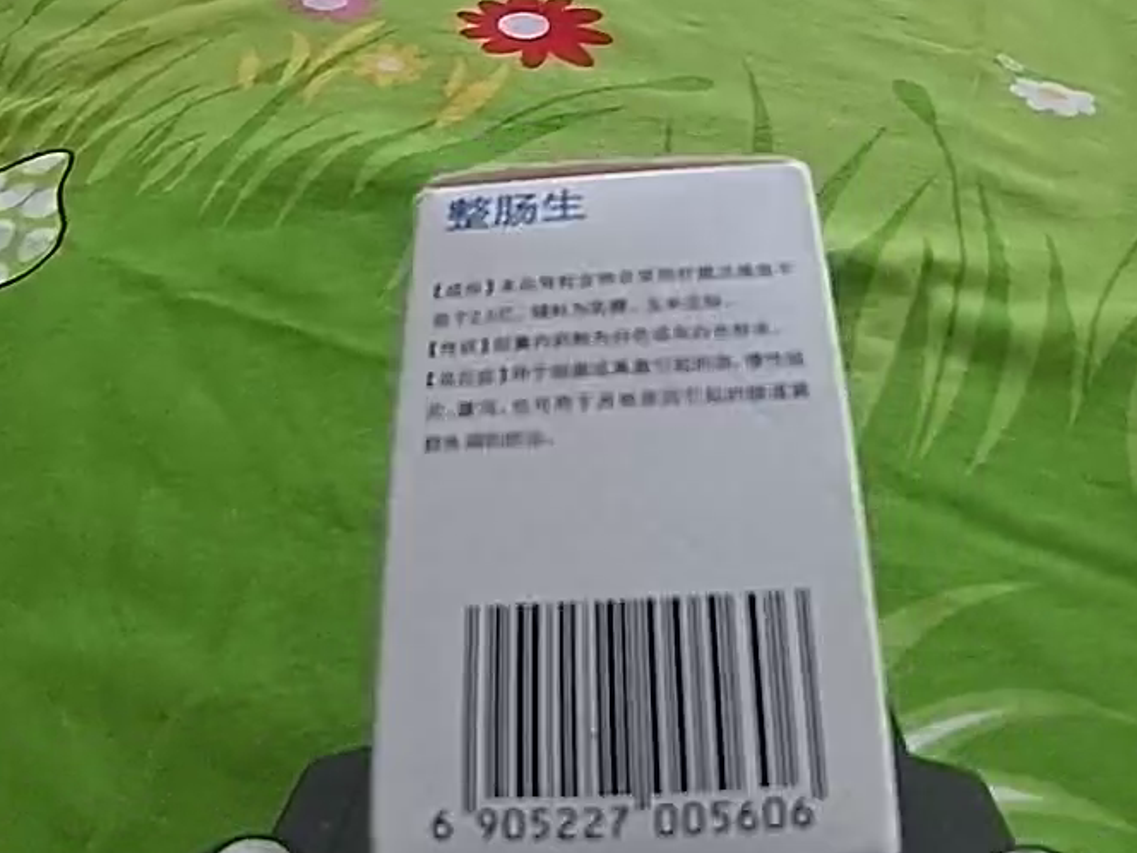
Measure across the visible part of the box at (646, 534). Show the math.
Actual span ≈ 3.8 cm
Endpoints: (386, 543), (862, 527)
Apparent span = √((862 - 386)² + (543 - 527)²) = 476 px
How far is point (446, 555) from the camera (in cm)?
8.1
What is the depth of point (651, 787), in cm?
7.2
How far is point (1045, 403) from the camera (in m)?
0.174
